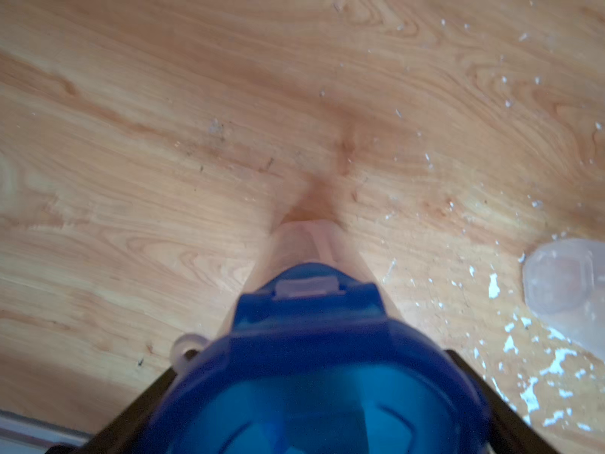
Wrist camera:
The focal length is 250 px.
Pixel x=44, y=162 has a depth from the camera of 0.210 meters.
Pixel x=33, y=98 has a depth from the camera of 0.203 meters.
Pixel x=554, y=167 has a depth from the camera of 0.192 meters.
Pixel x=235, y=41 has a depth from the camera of 0.190 meters.
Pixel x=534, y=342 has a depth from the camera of 0.214 meters.
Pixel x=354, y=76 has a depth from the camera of 0.189 meters.
